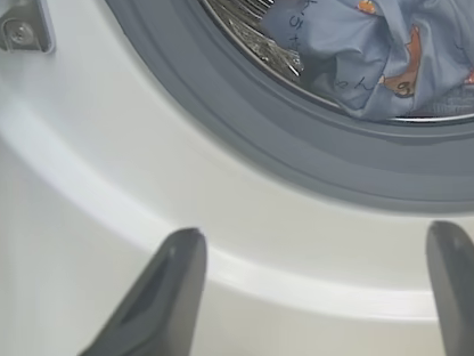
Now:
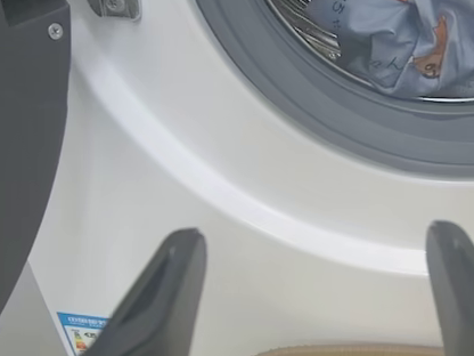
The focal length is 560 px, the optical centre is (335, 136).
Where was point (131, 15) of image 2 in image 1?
[42, 47]
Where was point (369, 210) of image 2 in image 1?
[341, 251]
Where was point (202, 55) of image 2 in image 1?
[134, 90]
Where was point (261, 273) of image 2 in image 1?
[222, 324]
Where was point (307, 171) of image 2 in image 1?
[267, 213]
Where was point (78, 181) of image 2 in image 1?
[0, 237]
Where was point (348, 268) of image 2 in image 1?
[319, 316]
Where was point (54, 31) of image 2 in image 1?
out of view
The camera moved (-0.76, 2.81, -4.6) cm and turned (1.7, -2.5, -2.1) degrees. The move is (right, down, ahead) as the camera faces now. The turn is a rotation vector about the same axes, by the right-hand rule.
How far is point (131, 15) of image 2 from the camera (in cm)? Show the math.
In image 1: (42, 47)
Lens distortion: small
Corrected for the turn = (42, 47) rotated by (-1.7, 2.5, 2.1) degrees = (77, 56)
Parallax in x = 77 − 131 = -54 px
Pixels from centre = 77 − 335 = -258 px
Depth = (focal length × move right − pixels from centre × move ahead) ÷ parallax = (560 × (-0.76) − (-258) × (-4.6)) ÷ (-54) = (-425.6 − 1186.8) ÷ (-54) = -1612.4 ÷ (-54) = 29.9 cm
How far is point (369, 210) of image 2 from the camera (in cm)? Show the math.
In image 1: (341, 251)
Lens distortion: small
Corrected for the turn = (341, 251) rotated by (-1.7, 2.5, 2.1) degrees = (361, 269)
Parallax in y = 269 − 210 = 59 px
Pixels from centre = 269 − 136 = 133 px
Depth = (focal length × move down − pixels from centre × move ahead) ÷ parallax = (560 × 2.81 − 133 × (-4.6)) ÷ 59 = (1573.6 − (-611.8)) ÷ 59 = 2185.4 ÷ 59 = 37.0 cm
